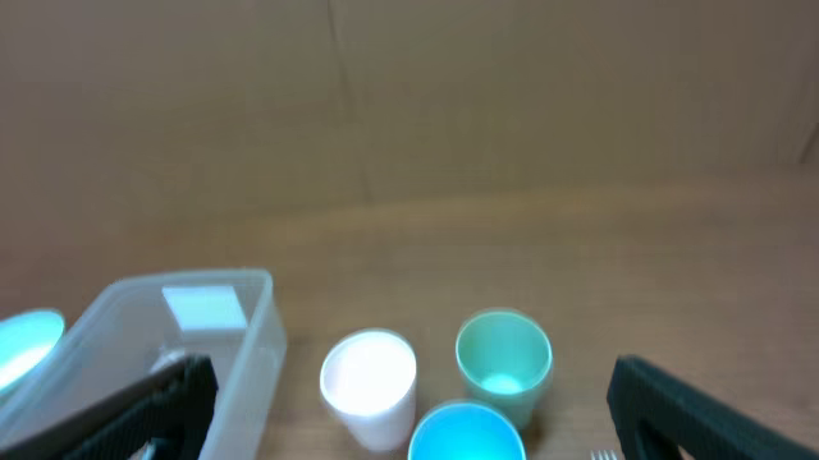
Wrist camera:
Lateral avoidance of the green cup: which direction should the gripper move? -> Left
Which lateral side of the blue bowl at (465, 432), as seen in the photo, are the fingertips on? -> Left
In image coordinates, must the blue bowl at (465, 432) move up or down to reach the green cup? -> Up
